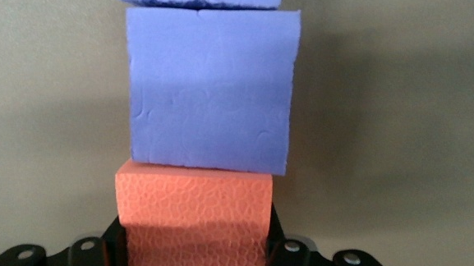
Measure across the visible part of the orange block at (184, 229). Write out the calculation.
Physical size ≈ 5.4 cm
Endpoints: (126, 229), (268, 229)
Apparent size = 268 − 126 = 142 px
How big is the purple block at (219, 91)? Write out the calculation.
Physical size ≈ 5.8 cm
Endpoints: (130, 89), (290, 93)
Apparent size = √((290 − 130)² + (93 − 89)²) = 160 px
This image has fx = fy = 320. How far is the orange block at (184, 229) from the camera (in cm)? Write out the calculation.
Distance from the camera = focal length × physical size / apparent size = 320 × 5.4 / 142 = 12.2 cm
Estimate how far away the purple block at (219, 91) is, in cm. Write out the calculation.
Distance from the camera = focal length × physical size / apparent size = 320 × 5.8 / 160 = 11.6 cm
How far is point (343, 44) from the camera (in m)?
0.161
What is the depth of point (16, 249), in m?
0.106
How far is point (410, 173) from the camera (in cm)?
17.3
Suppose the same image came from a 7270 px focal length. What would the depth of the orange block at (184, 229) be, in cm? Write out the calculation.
Distance from the camera = focal length × physical size / apparent size = 7270 × 5.4 / 142 = 276.5 cm
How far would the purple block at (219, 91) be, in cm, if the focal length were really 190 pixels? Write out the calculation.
Distance from the camera = focal length × physical size / apparent size = 190 × 5.8 / 160 = 6.9 cm
